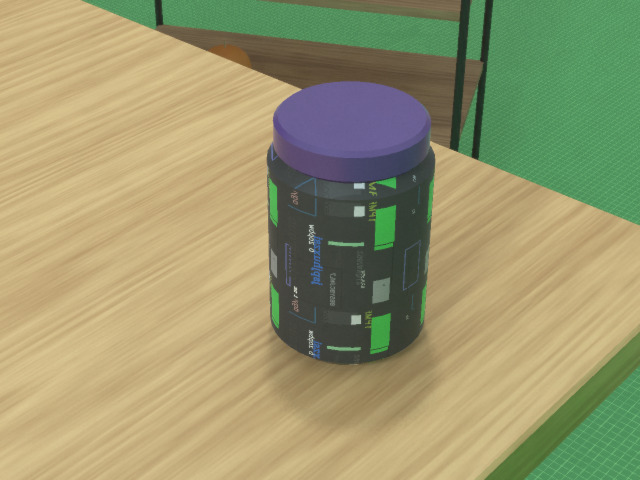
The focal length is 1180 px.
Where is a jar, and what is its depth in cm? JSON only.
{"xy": [349, 221], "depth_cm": 48.5}
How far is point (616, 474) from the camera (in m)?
1.37
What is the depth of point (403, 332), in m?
0.53
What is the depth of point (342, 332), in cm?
51.7
